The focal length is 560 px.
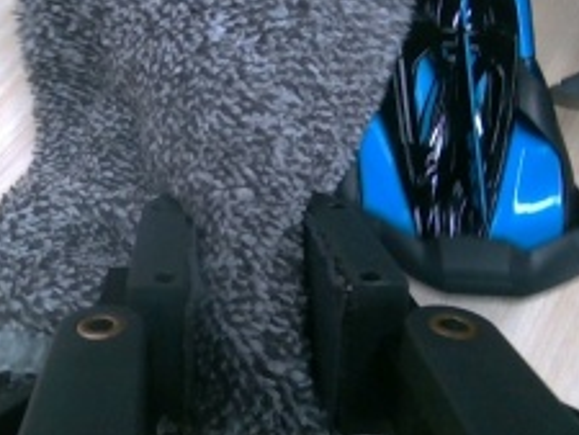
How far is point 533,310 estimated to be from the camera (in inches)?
6.78

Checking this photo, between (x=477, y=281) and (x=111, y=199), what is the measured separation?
83 mm

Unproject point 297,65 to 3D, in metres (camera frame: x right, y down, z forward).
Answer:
(0.001, -0.026, 0.096)

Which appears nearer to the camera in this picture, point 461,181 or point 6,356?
point 6,356

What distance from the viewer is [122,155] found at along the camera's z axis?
0.102 metres

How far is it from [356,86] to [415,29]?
47 millimetres

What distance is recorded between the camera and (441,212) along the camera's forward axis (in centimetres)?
13.5

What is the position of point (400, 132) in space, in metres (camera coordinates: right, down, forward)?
(0.025, -0.020, 0.137)

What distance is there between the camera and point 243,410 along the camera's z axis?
7.7 cm

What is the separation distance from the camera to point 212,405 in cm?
7.8

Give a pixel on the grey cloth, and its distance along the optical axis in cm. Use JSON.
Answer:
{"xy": [209, 60], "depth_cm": 9.2}

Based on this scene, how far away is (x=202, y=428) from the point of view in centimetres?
7.8

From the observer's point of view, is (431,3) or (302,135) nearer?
(302,135)

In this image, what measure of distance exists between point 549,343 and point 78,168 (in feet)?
0.454

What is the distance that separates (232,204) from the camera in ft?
0.280

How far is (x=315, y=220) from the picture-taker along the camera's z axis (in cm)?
8.7

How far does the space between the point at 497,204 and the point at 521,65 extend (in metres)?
0.037

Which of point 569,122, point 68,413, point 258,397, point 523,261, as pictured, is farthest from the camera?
point 569,122
